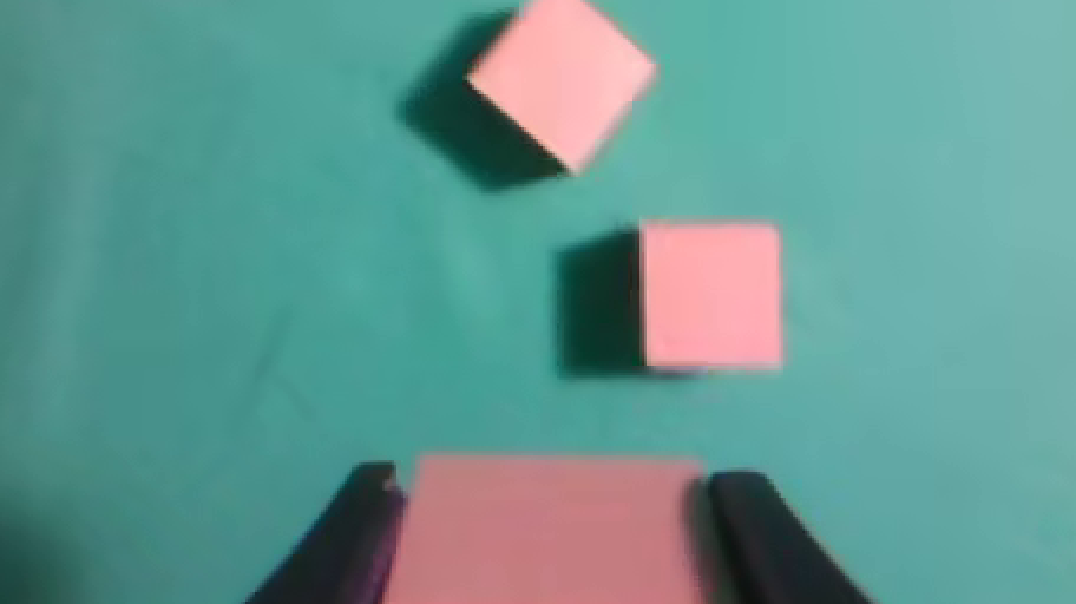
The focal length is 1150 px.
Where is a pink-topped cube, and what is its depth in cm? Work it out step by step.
Pixel: (565, 74)
Opposite edges: (509, 27), (618, 120)
Size in pixels = sqrt((618 - 509)^2 + (120 - 27)^2) = 143 px
True size: about 3.2 cm
Depth = focal length * true size / size in pixels = 1150 * 3.2 / 143 = 25.7 cm
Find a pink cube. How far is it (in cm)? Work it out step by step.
Pixel: (711, 277)
Opposite edges: (711, 225), (711, 366)
Size in pixels = 366 - 225 = 141 px
True size: about 3.2 cm
Depth = focal length * true size / size in pixels = 1150 * 3.2 / 141 = 26.1 cm
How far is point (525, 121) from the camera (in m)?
0.256
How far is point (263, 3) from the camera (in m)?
0.285
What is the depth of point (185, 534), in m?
0.283
